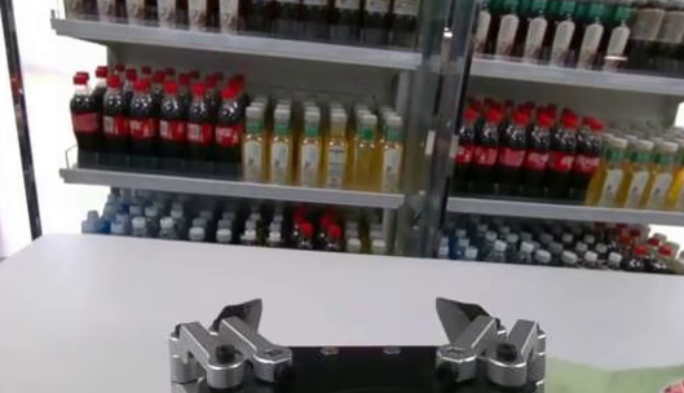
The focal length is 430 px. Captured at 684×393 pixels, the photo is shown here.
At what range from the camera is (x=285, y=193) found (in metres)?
1.096

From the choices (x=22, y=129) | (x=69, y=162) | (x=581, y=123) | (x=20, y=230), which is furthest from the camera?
(x=20, y=230)

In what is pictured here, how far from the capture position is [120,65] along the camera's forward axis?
4.306ft

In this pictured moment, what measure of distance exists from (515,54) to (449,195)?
398 millimetres

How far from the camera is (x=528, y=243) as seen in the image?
1221 millimetres

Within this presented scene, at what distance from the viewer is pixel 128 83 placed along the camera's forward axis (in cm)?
106.7

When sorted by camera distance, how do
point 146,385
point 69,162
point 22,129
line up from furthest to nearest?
point 69,162
point 22,129
point 146,385

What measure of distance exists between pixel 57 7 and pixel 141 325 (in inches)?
38.19

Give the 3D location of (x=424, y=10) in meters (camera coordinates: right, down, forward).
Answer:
(0.202, -0.453, 1.059)

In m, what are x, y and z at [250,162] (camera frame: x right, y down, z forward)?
(-0.237, -0.088, 1.094)

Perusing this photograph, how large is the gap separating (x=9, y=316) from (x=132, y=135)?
735mm

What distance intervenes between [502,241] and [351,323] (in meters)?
0.962

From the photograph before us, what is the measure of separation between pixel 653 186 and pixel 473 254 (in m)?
0.525

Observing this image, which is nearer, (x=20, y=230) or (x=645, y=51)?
(x=645, y=51)

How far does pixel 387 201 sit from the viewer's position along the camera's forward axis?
1.125m

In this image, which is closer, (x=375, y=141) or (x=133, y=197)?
(x=375, y=141)

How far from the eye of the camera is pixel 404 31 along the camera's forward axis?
1.082m

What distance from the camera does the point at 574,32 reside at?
3.663 ft

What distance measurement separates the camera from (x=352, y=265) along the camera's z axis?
578 millimetres

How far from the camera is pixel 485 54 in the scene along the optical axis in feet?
3.582

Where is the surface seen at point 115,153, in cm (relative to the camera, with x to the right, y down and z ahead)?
(-58.1, -11.1, 107.2)

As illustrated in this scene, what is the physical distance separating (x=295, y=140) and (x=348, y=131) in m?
0.145

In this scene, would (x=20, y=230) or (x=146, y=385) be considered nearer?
(x=146, y=385)
